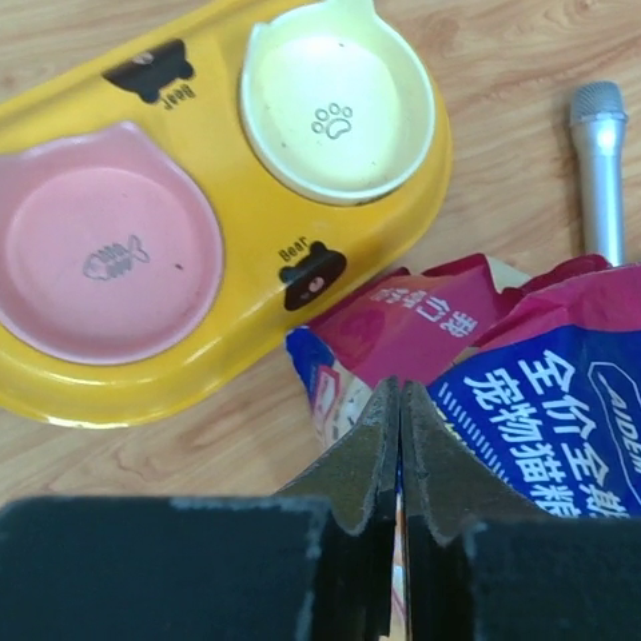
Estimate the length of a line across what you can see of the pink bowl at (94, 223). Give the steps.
Real size ~ 12.6 cm
Edges: (66, 139), (124, 362)
Size in pixels = sqrt((124 - 66)**2 + (362 - 139)**2) = 230 px
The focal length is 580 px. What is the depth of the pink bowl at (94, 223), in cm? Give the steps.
Depth = focal length * real size / size in pixels = 580 * 12.6 / 230 = 31.8 cm
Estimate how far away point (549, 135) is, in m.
0.505
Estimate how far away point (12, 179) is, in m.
0.304
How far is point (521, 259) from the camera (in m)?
0.491
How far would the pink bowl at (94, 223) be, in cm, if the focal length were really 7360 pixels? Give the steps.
Depth = focal length * real size / size in pixels = 7360 * 12.6 / 230 = 403.2 cm
